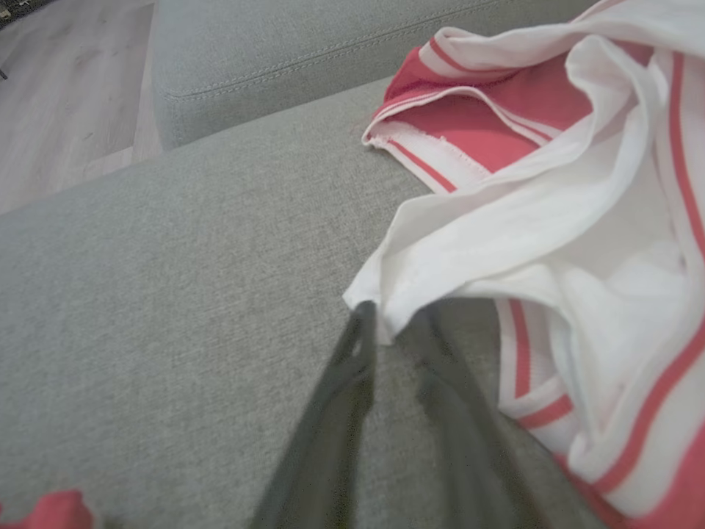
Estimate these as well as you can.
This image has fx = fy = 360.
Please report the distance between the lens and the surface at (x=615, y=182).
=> Roughly 8.7 centimetres from the viewpoint.
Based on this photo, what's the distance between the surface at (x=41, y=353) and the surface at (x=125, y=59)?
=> Close to 159.3 centimetres.
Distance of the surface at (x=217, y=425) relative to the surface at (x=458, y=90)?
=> It's about 16.0 centimetres.
